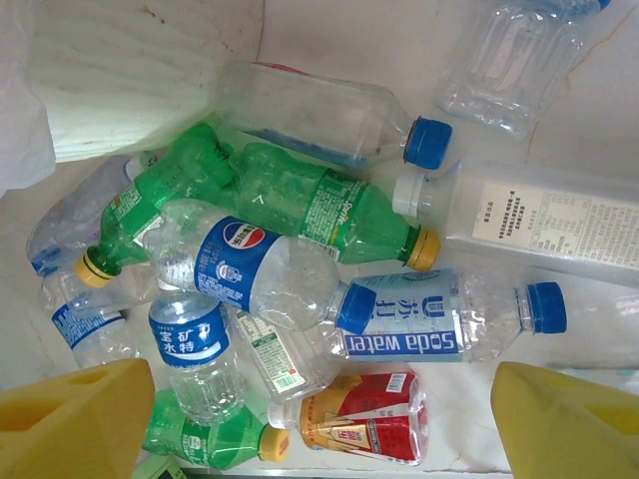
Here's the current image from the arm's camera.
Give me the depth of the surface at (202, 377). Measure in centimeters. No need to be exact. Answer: 34 centimeters
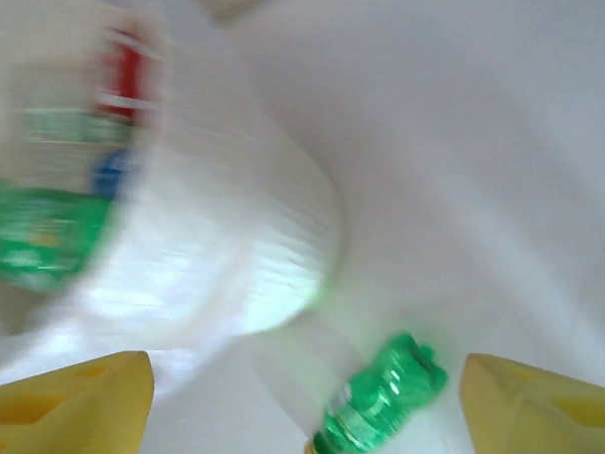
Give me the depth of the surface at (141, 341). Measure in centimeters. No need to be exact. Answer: 21 centimeters
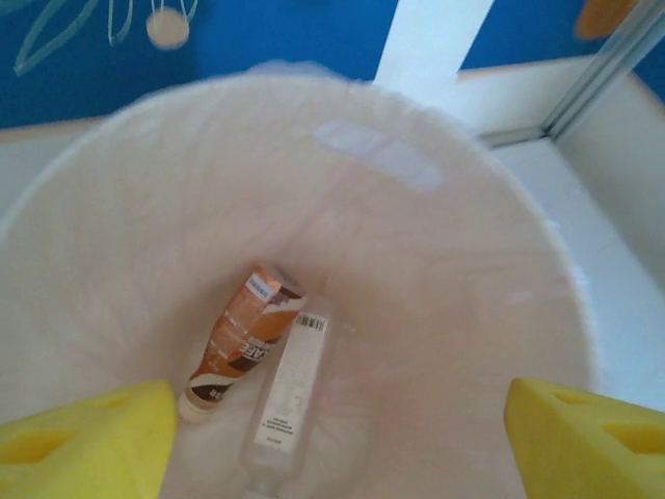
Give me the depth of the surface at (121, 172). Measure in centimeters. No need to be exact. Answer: 22 centimeters
